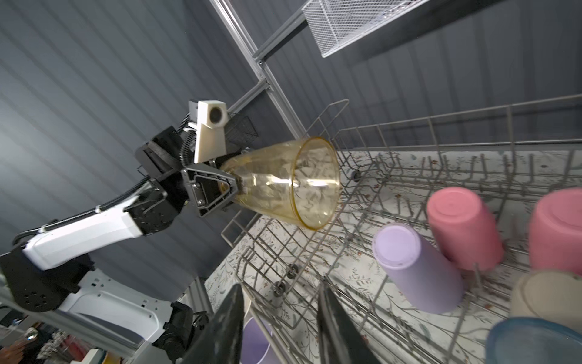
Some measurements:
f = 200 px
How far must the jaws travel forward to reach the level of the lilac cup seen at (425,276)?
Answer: approximately 0.109 meters
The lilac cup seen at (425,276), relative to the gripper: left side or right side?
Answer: right
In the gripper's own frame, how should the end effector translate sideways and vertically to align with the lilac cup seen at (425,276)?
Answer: right: 0.181 meters, down: 0.128 meters
